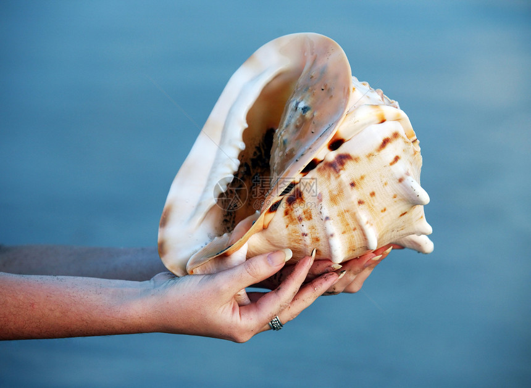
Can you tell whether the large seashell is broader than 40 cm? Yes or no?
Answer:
no
